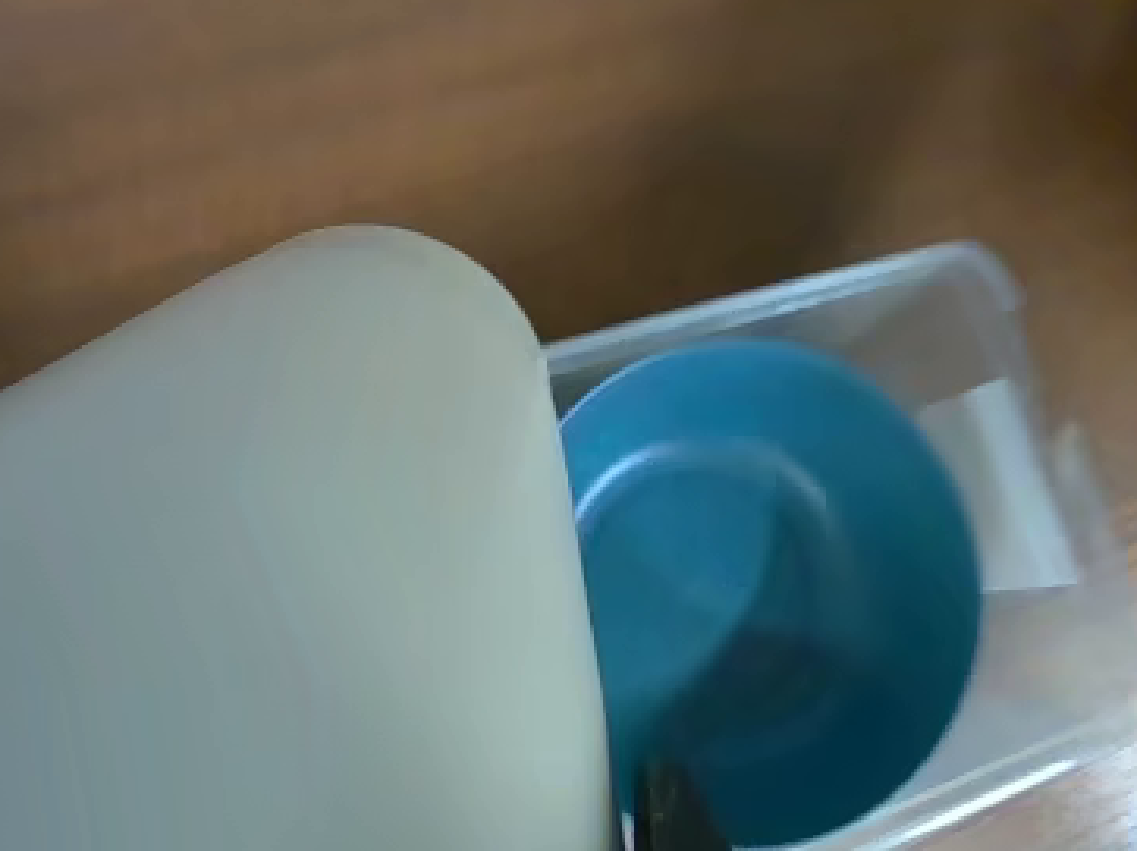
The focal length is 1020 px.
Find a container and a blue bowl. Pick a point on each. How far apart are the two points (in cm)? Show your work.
Container: pixel (915, 312), depth ≈ 38.7 cm
Blue bowl: pixel (783, 573), depth ≈ 40.7 cm
Difference across the image ≈ 11.2 cm
Depth difference = 40.7 − 38.7 = 2.0 cm
Distance = √(difference across the image² + depth difference²) = √(11.2² + 2.0²) = 11.4 cm
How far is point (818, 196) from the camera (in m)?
0.473
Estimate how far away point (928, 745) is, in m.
0.341
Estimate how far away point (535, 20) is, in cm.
46.1
